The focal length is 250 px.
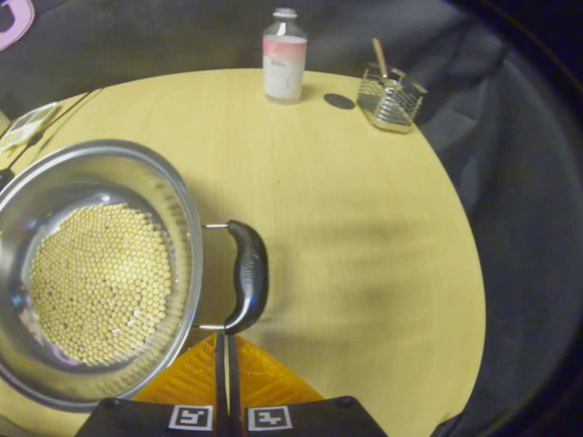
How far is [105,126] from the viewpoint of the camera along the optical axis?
0.984 feet

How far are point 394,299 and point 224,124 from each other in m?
0.321

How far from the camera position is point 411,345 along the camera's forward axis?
0.198 meters

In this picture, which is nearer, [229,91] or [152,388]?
[152,388]

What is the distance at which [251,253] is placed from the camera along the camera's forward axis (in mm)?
139

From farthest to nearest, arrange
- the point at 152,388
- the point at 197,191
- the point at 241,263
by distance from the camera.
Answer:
the point at 197,191 > the point at 241,263 > the point at 152,388

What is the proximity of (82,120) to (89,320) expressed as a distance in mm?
414

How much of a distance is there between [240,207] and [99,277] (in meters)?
0.165

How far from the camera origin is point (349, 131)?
0.343 m

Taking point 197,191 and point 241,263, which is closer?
point 241,263

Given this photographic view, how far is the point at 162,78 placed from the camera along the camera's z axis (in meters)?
0.398

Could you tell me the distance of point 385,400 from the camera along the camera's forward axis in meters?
0.166

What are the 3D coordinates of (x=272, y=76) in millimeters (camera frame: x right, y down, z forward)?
(-12, -240, 314)

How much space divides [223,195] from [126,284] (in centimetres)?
14.2

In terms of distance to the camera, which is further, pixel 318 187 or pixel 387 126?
pixel 387 126

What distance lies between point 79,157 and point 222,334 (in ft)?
0.734

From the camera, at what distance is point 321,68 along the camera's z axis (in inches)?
17.48

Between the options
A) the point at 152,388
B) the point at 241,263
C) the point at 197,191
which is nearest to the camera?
the point at 152,388

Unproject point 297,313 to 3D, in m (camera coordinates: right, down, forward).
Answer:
(0.008, 0.092, 0.200)

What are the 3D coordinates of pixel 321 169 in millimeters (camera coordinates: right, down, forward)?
(37, -65, 291)

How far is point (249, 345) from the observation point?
0.120m

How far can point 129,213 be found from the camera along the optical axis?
212 millimetres

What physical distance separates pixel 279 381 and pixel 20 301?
0.294 meters
